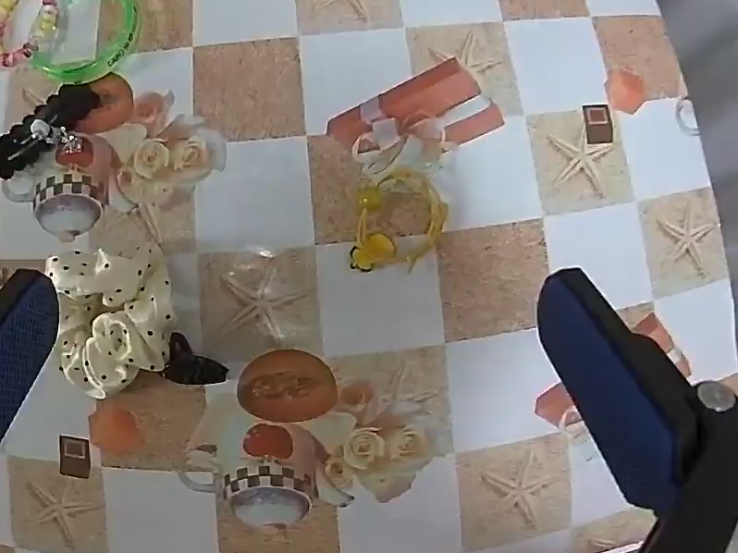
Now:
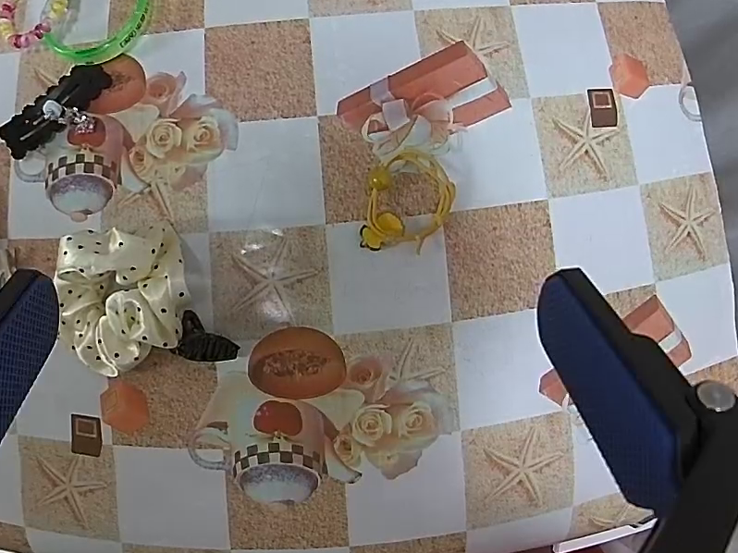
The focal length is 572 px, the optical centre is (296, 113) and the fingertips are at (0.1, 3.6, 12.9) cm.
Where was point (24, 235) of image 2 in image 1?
[12, 255]
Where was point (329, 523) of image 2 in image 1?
[321, 547]
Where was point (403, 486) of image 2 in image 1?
[396, 510]
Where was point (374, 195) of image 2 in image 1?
[365, 215]
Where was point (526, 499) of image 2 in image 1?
[523, 522]
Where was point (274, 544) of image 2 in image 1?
out of view
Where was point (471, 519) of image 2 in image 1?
[466, 542]
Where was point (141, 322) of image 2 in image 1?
[127, 344]
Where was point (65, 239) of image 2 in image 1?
[51, 259]
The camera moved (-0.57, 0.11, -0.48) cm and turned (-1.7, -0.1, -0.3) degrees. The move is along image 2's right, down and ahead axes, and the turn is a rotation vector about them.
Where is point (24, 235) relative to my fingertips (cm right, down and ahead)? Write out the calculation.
Match in image 1: (12, 255)
Lens distortion: too large to triangulate
Estimated depth ~ 32.3 cm
Right of the camera ~ -17.0 cm
Down from the camera ~ 7.6 cm
From the fingertips = (right, down, depth) - fingertips = (-17.0, 7.6, 32.3) - (0.1, 3.6, 12.9) = (-17.1, 4.0, 19.4) cm
Is that point where the fingertips would close? no
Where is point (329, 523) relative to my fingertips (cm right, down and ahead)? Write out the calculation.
Match in image 1: (321, 547)
Lens distortion: too large to triangulate
Estimated depth ~ 25.7 cm
Right of the camera ~ 1.8 cm
Down from the camera ~ 22.8 cm
From the fingertips = (right, down, depth) - fingertips = (1.8, 22.8, 25.7) - (0.1, 3.6, 12.9) = (1.7, 19.2, 12.8) cm
Is that point where the fingertips would close? no
